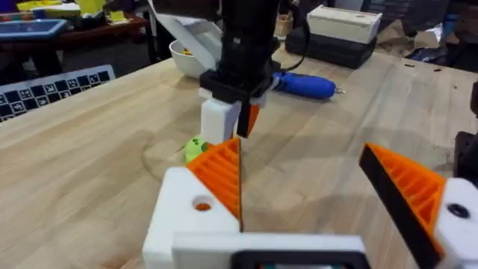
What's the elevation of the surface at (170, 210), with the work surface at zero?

20.6 centimeters

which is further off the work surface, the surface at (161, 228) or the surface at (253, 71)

the surface at (161, 228)

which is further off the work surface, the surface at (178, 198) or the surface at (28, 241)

the surface at (178, 198)

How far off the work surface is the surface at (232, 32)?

20.8 centimeters

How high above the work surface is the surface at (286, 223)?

0.0 centimeters

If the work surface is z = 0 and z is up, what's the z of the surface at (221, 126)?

10.1 centimeters

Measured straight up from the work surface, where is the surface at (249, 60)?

18.1 centimeters

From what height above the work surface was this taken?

28.9 centimeters

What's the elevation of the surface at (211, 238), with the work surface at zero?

21.3 centimeters

